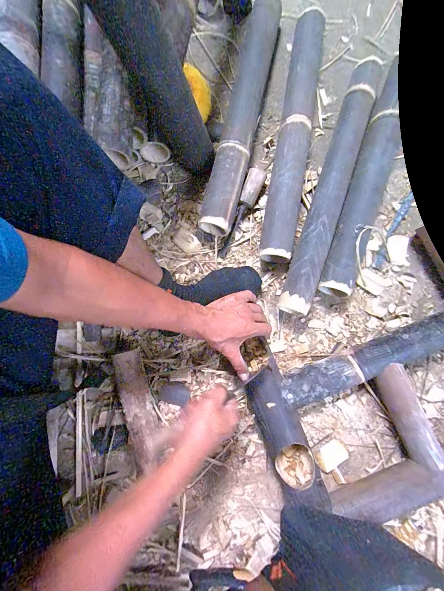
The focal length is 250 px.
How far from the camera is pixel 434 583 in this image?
0.366 metres

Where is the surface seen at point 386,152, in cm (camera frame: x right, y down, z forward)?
(34.9, -30.3, 53.8)

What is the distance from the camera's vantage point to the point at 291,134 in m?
0.535

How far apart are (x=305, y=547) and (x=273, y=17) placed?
1.075m

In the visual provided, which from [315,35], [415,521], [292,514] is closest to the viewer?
[292,514]

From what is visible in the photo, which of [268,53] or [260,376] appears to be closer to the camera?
[260,376]

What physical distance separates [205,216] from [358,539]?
0.616m

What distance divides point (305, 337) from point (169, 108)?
548mm

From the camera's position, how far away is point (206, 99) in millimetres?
618

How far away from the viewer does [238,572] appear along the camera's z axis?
0.478m

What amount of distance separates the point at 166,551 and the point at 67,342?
0.462 m

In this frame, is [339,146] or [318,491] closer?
[318,491]

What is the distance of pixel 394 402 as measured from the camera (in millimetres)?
486

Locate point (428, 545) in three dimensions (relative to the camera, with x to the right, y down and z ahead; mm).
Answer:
(391, 473, 481)

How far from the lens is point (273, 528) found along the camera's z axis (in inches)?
19.63

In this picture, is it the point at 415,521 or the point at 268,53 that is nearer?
the point at 415,521

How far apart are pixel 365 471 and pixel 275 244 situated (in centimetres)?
49.5

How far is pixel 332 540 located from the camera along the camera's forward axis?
1.336 ft

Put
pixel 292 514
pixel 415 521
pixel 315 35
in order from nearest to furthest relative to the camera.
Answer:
pixel 292 514 < pixel 415 521 < pixel 315 35

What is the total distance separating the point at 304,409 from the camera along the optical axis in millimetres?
536

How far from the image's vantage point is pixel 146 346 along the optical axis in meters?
0.555

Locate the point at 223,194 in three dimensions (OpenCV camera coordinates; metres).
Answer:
(0.002, -0.205, 0.518)

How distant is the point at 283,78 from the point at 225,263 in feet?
1.536
